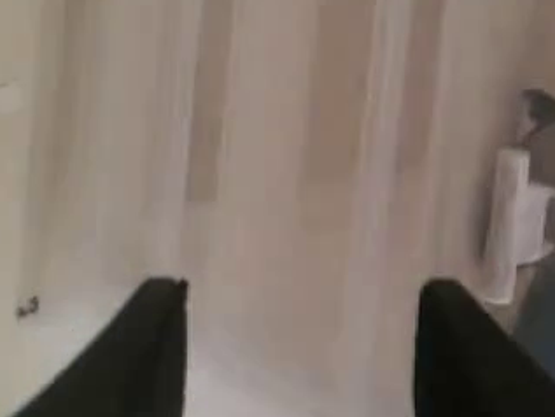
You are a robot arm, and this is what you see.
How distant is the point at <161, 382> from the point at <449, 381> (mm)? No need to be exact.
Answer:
33mm
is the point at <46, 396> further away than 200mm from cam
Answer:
nope
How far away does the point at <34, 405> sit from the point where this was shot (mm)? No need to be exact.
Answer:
86mm
